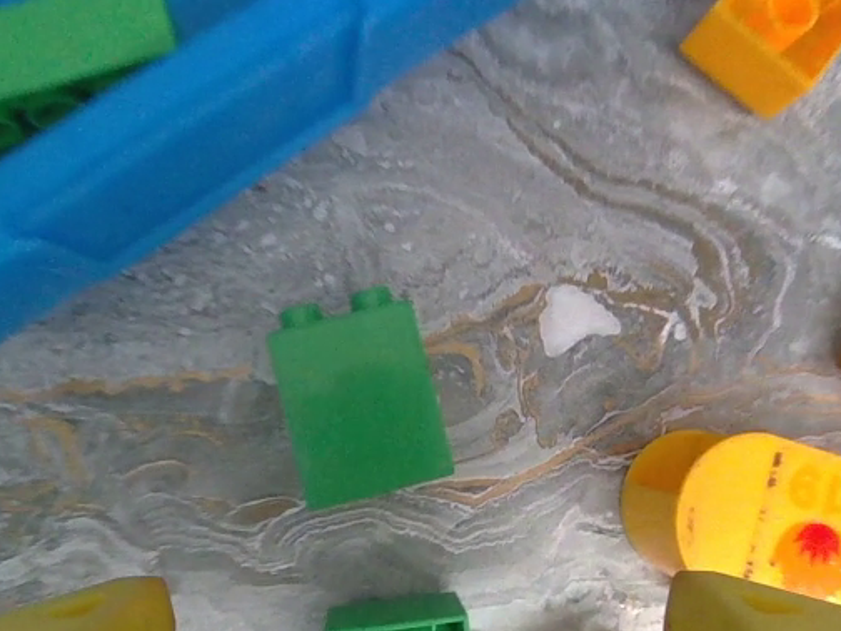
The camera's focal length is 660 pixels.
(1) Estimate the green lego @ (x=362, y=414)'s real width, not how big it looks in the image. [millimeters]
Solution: Something like 31 mm.
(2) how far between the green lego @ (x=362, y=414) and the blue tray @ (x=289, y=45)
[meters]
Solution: Somewhere around 0.072 m.
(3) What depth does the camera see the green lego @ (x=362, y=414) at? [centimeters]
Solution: It's 13.6 cm away.
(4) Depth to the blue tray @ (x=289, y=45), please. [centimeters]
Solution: 12.0 cm or so.
